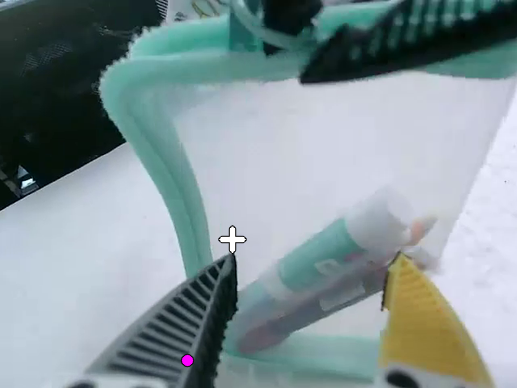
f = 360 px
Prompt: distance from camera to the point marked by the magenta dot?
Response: Somewhere near 8.4 cm.

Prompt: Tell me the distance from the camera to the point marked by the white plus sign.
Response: The point marked by the white plus sign sits about 34.2 cm away.

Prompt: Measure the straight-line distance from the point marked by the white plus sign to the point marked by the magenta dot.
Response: About 25.8 cm apart.

